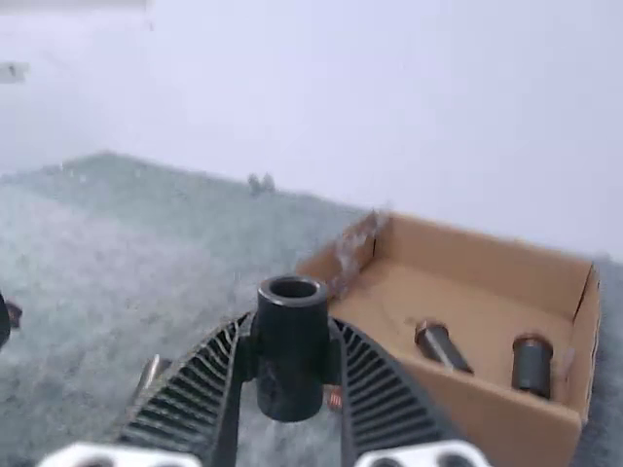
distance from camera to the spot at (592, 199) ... 0.386 meters
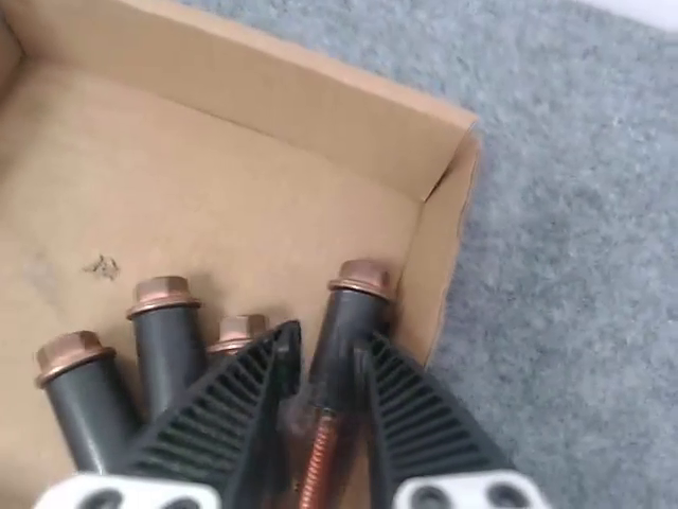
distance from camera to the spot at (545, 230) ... 0.210 meters
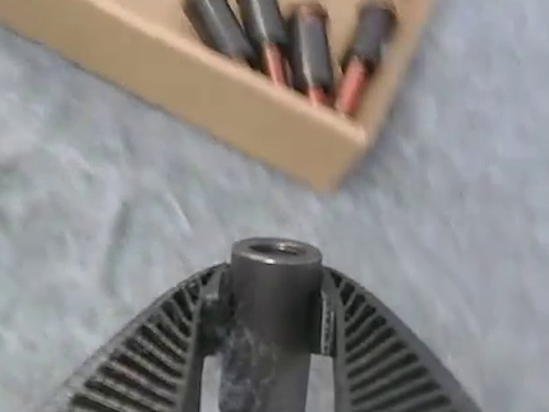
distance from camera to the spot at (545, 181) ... 0.335 meters
